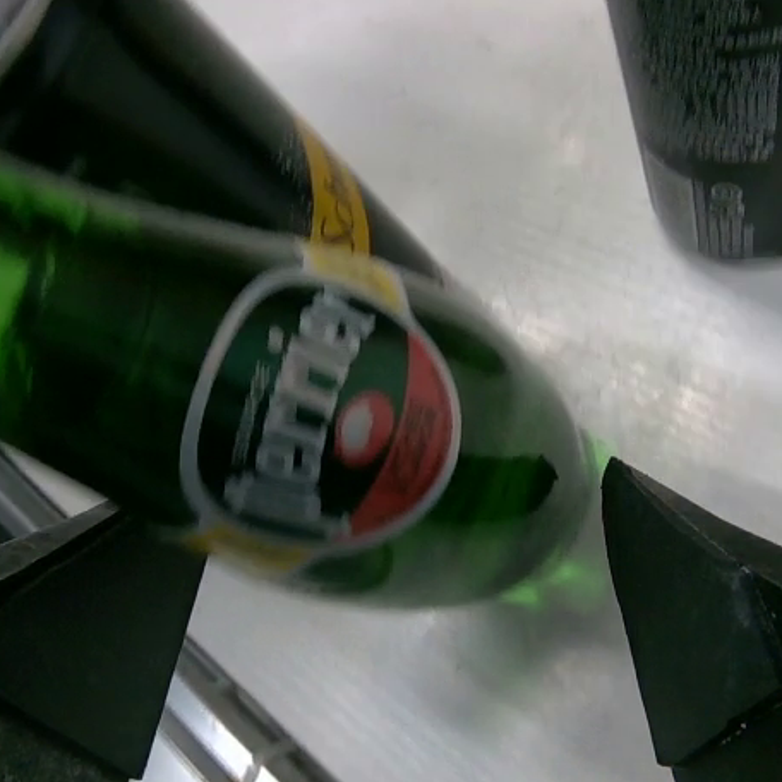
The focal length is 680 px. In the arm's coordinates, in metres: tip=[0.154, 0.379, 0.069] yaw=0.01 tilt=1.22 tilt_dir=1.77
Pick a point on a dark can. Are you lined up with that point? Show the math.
Dark can: pixel (762, 91)
Spot straight below the gripper: (406, 481)
Gap right in the picture ≈ 0.080 m
Gap up in the picture ≈ 0.061 m
Picture right, in the arm's axes = (cos(yaw), sin(yaw)) = (cos(0.01), sin(0.01)) = (1.000, 0.010)
Picture up, in the arm's axes = (-sin(yaw), cos(yaw)) = (-0.010, 1.000)
Move = gap right × picture right + gap up × picture up = 0.080 × (1.000, 0.010) + 0.061 × (-0.010, 1.000) = (0.079, 0.062) m
New position = tip + move = (0.154, 0.379) + (0.079, 0.062) = (0.233, 0.441) m
Distance to move = √(0.079² + 0.062²) = 0.100 m
Lined up (within 0.02 m)? 0.100 ≥ 0.02, so no
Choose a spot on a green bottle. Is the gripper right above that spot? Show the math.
Green bottle: pixel (288, 400)
Spot straight below the gripper: (406, 481)
Gap right in the picture ≈ 0.020 m (measured in the arm's xy plane; from this camera angle, the point appears left of the landing spot)
Gap up in the picture ≈ -0.002 m
Picture right, in the arm's axes = (cos(yaw), sin(yaw)) = (cos(0.01), sin(0.01)) = (1.000, 0.010)
Picture up, in the arm's axes = (-sin(yaw), cos(yaw)) = (-0.010, 1.000)
Move = gap right × picture right + gap up × picture up = 0.020 × (1.000, 0.010) + (-0.002) × (-0.010, 1.000) = (0.020, -0.002) m
New position = tip + move = (0.154, 0.379) + (0.020, -0.002) = (0.174, 0.377) m
Distance to move = √(0.020² + (-0.002)²) = 0.02010 m
Lined up (within 0.02 m)? 0.02010 ≥ 0.02, so no
